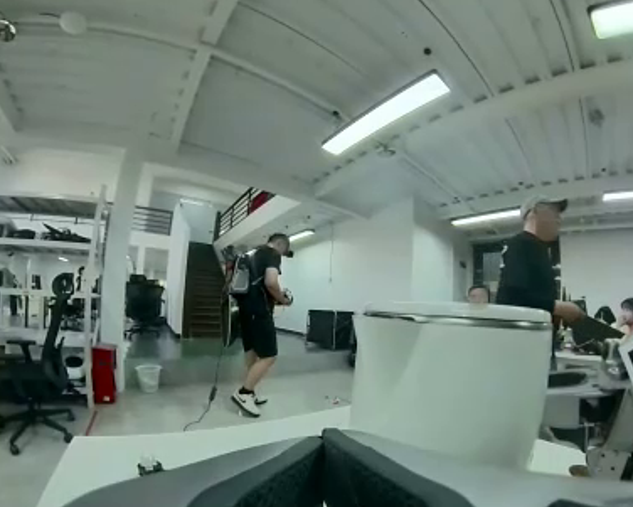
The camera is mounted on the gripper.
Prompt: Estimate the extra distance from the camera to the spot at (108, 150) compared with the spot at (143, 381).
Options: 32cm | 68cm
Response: 32cm

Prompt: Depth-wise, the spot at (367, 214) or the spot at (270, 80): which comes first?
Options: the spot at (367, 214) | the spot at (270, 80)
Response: the spot at (270, 80)

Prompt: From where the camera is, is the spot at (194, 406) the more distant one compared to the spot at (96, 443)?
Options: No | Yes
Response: Yes

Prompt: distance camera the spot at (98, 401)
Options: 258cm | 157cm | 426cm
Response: 157cm

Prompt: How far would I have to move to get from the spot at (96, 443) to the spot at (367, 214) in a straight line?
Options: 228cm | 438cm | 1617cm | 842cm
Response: 438cm

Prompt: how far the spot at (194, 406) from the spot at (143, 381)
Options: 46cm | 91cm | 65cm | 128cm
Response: 65cm

